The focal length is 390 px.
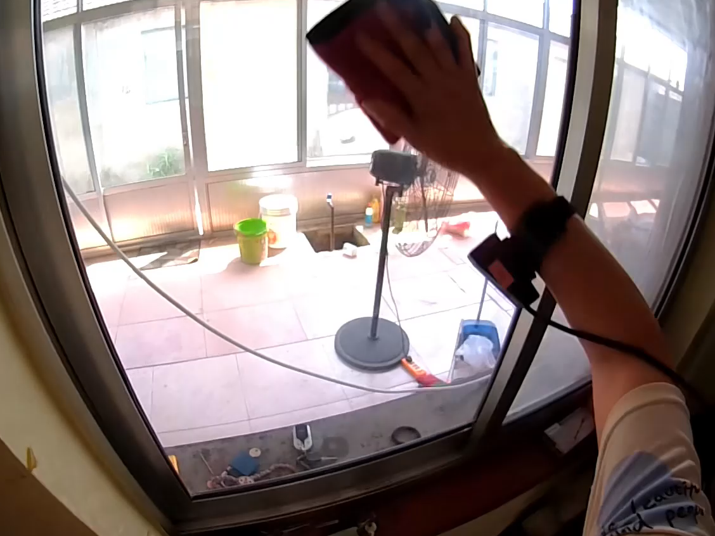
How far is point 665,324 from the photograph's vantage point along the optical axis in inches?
32.07

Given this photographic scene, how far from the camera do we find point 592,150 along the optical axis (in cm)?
38.2

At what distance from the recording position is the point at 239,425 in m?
1.620

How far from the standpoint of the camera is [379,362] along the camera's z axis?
6.954 ft

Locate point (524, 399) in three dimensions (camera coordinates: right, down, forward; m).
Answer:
(0.380, 0.292, 0.789)

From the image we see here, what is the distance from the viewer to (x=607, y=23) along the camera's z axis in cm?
30.3

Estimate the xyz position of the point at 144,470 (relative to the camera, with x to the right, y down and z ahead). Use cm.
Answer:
(-29.7, 28.9, 44.0)

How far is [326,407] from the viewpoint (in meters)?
1.763

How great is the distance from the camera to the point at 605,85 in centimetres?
34.5

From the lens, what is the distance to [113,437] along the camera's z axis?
0.394 meters

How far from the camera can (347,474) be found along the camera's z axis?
24.29 inches
